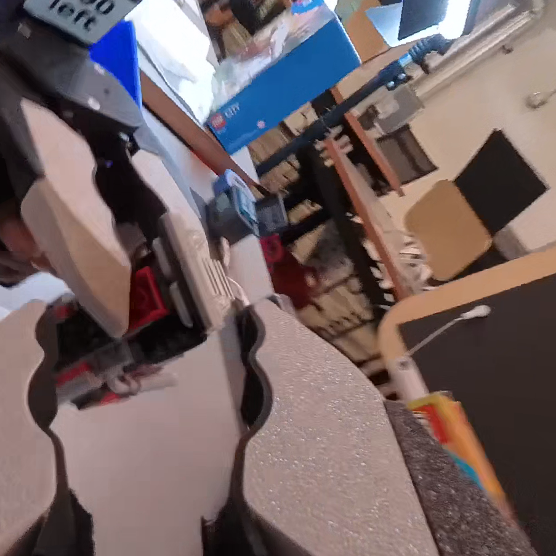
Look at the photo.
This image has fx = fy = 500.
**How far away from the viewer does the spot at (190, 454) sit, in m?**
0.406

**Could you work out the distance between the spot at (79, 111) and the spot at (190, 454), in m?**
0.304

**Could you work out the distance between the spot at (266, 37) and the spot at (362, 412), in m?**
0.928

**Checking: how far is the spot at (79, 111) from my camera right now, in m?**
0.197

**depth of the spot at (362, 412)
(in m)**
0.094

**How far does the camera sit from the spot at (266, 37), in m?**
0.917

